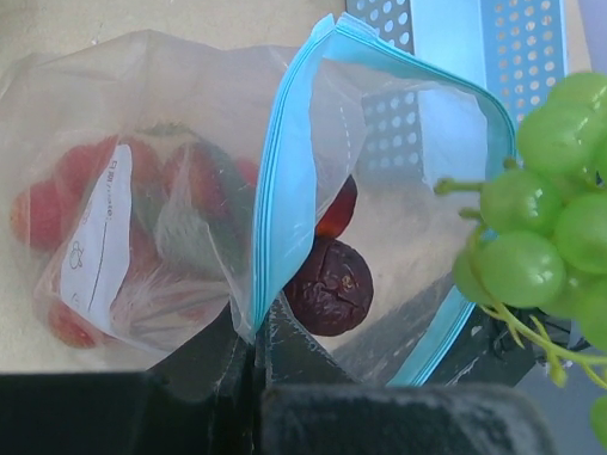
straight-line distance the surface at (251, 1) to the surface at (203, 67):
7.7 cm
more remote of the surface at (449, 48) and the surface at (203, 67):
the surface at (449, 48)
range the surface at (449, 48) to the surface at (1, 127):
40.6 cm
